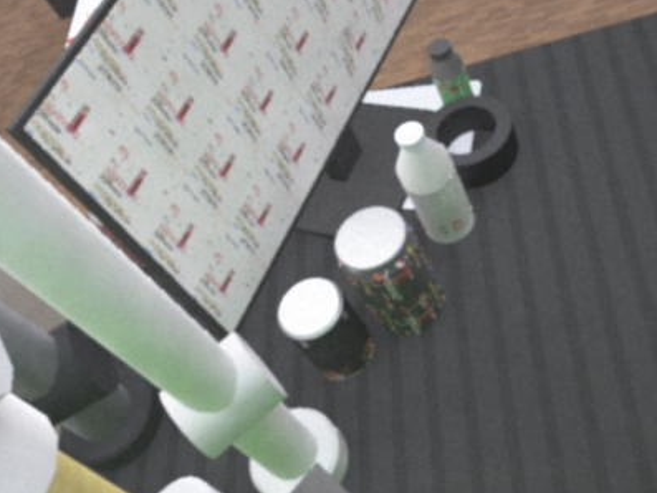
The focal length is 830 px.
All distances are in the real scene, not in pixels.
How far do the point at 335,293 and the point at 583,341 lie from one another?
264 mm

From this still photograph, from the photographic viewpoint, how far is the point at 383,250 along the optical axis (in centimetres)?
83.5

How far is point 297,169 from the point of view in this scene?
3.205 ft

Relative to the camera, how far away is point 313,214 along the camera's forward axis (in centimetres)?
108.4

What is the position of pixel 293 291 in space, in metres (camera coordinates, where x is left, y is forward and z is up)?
(0.037, 0.898, -0.049)

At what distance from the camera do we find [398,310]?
0.891 meters

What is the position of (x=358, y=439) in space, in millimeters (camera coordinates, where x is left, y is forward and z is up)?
(-33, 897, -208)

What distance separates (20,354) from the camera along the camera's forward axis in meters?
0.837

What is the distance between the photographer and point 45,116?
0.672m

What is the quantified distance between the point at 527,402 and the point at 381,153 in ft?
1.320

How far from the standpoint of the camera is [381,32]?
42.49 inches

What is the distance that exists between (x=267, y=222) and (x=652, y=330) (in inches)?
16.94

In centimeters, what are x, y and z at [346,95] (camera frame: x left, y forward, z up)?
(-2.4, 103.7, 19.0)

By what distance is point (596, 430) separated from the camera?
805 millimetres

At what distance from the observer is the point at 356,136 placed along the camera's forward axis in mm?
1132
